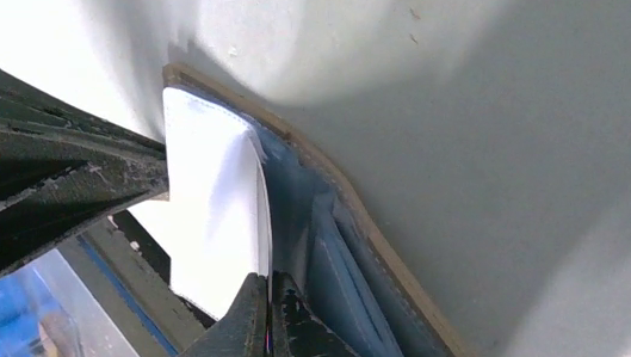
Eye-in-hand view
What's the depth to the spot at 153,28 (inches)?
6.8 inches
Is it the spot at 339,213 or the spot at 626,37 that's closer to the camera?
The spot at 626,37
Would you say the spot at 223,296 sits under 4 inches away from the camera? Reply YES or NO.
NO
